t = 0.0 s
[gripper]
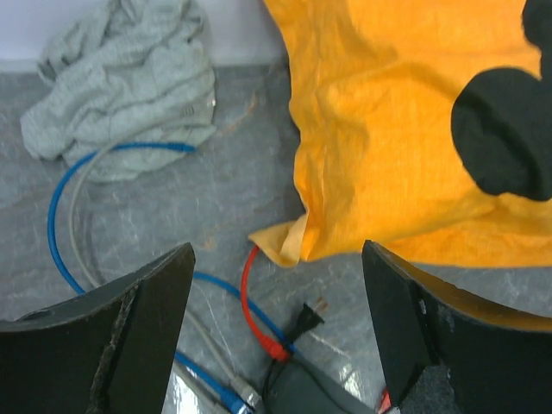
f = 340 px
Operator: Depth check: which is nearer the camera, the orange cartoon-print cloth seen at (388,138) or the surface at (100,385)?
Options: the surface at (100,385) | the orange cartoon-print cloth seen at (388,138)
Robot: the surface at (100,385)
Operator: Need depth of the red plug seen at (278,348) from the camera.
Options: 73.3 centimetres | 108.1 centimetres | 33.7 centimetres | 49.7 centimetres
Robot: 33.7 centimetres
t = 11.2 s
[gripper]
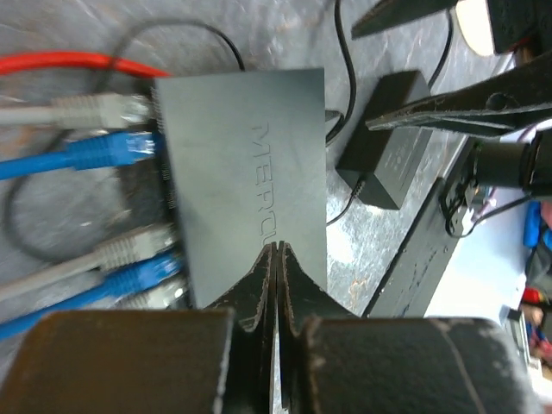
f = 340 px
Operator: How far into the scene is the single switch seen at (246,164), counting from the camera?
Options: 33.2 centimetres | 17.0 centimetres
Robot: 17.0 centimetres
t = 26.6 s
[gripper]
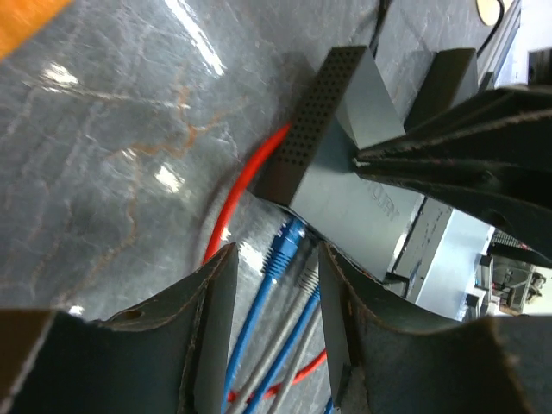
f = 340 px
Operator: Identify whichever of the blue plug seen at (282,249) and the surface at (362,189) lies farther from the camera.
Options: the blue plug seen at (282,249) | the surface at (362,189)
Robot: the surface at (362,189)
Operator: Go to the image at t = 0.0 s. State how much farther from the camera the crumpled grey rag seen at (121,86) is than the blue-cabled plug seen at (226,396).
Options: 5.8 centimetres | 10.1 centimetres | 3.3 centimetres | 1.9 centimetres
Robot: 5.8 centimetres
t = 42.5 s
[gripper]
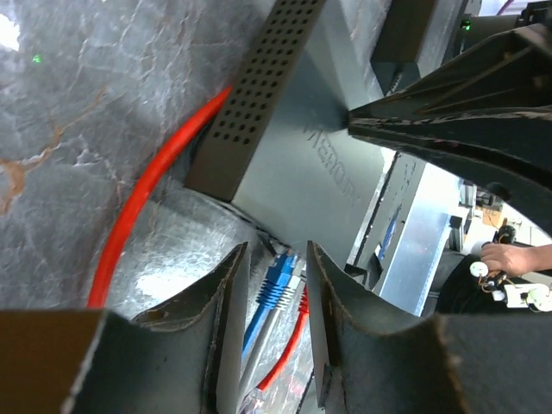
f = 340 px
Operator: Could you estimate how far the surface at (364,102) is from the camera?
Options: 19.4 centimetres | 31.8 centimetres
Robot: 19.4 centimetres
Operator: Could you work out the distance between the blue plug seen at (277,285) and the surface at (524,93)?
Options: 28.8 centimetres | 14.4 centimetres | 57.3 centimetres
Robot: 14.4 centimetres
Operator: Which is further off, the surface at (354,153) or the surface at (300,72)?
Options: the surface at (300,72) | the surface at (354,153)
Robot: the surface at (354,153)
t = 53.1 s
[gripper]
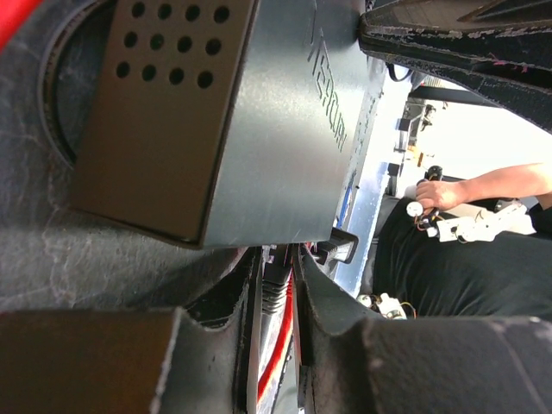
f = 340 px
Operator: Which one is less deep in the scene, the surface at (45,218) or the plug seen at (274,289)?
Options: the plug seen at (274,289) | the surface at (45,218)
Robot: the surface at (45,218)
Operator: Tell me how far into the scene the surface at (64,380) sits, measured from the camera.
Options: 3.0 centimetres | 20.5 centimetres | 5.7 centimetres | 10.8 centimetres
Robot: 3.0 centimetres
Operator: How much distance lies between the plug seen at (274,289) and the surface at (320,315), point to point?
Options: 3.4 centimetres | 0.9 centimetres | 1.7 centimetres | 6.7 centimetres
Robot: 6.7 centimetres
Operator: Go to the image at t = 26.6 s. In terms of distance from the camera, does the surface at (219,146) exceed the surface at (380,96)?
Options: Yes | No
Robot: No
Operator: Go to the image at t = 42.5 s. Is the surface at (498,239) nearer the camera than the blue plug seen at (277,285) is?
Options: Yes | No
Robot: No
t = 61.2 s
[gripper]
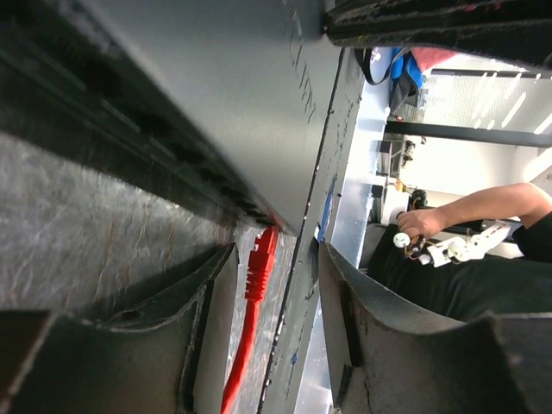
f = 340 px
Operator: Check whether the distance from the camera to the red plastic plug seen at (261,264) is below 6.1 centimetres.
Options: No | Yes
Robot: No
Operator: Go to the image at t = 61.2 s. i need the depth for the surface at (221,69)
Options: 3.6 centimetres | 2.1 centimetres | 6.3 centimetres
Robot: 6.3 centimetres
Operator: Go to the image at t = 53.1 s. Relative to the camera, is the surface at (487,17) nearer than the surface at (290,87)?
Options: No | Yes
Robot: No
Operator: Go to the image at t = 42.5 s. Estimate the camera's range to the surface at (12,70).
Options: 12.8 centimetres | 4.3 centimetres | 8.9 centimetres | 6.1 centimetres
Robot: 8.9 centimetres
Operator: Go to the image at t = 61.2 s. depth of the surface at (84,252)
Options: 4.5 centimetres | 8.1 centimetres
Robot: 8.1 centimetres
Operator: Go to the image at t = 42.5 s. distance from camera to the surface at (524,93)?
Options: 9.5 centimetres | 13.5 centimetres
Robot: 13.5 centimetres
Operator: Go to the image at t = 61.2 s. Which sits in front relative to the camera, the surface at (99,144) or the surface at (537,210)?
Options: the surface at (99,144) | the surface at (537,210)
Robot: the surface at (99,144)
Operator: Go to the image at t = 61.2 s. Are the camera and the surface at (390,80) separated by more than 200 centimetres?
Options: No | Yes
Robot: No
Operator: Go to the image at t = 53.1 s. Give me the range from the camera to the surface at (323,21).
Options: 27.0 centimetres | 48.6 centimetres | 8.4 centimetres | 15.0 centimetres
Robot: 8.4 centimetres
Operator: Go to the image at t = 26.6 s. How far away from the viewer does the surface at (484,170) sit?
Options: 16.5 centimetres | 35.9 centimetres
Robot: 16.5 centimetres
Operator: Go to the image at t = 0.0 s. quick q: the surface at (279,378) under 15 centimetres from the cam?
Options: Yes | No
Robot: No
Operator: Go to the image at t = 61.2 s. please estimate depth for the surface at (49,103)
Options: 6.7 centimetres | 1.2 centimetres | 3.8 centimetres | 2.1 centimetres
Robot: 6.7 centimetres
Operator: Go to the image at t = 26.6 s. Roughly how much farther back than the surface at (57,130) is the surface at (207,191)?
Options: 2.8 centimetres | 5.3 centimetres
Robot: 5.3 centimetres
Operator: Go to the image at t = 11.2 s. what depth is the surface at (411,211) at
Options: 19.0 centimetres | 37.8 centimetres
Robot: 37.8 centimetres
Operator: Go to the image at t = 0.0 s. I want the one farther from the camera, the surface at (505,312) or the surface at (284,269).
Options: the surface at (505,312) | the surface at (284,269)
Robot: the surface at (284,269)
